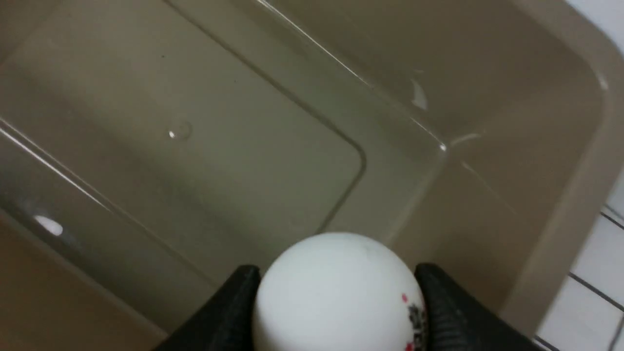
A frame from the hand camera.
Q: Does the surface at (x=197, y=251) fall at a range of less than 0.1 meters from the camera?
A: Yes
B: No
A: B: No
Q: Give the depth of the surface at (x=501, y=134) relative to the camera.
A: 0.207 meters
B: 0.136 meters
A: A: 0.207 meters
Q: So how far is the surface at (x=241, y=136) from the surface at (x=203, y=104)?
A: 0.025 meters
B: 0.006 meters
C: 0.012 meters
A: A: 0.025 meters
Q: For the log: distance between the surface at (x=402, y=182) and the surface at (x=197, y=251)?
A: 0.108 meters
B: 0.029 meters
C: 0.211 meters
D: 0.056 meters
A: A: 0.108 meters
